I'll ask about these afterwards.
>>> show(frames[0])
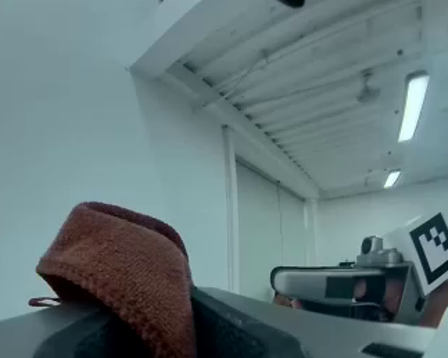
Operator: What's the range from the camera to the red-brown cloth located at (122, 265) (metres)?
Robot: 0.08
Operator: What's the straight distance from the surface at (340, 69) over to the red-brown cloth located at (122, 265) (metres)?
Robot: 2.22
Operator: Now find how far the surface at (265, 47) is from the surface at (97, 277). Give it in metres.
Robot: 1.85
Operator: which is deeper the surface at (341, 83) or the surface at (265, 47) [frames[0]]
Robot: surface at (341, 83)
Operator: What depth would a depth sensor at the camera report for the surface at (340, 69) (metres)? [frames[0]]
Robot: 1.74
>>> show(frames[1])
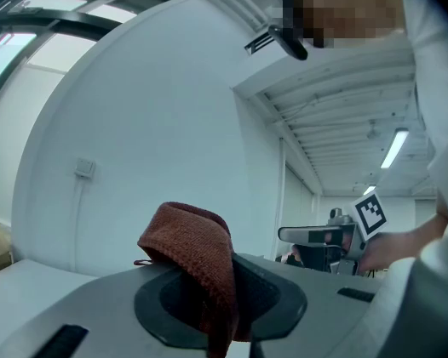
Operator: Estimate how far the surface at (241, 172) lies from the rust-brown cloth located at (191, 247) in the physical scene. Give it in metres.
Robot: 1.12
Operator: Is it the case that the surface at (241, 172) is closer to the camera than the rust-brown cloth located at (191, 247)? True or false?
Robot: False.
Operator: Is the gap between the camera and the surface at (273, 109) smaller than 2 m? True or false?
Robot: True.
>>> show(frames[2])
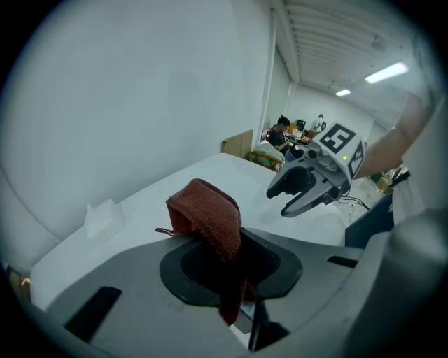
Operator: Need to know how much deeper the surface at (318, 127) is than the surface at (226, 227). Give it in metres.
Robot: 2.98
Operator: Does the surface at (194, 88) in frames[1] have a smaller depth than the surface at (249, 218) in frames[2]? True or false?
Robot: False.
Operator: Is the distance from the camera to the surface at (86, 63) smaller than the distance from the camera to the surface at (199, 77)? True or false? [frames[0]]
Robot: True.
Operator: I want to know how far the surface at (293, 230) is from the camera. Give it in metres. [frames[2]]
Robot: 0.23
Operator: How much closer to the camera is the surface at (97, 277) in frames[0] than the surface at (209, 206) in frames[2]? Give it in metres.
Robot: 0.03
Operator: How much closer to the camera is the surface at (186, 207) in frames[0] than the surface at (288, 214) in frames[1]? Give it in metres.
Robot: 1.00
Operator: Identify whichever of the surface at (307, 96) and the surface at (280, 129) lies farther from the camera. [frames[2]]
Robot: surface at (307, 96)
